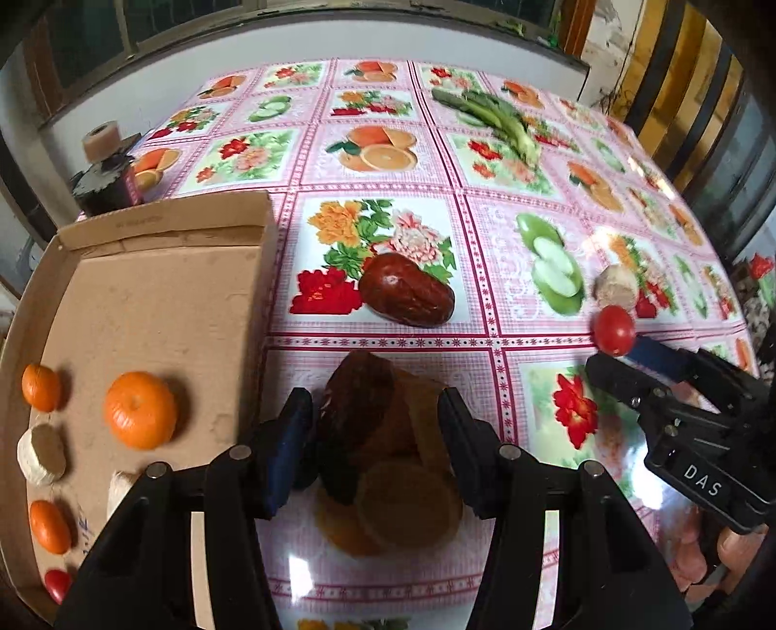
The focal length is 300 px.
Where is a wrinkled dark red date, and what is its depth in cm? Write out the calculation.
Position in the image: (394, 287)
Edge pixels: (366, 268), (446, 321)
Size in the image = √((446 - 366)² + (321 - 268)²) = 96 px
True size ≈ 4.6 cm
Distance = focal length × true size / size in the image = 300 × 4.6 / 96 = 14.4 cm
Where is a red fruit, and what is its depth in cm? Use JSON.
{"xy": [612, 329], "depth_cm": 13.4}
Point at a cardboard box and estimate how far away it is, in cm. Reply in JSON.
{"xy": [163, 287], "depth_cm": 15.2}
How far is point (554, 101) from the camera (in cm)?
35.1
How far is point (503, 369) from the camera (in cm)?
14.3
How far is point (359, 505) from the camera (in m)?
0.11
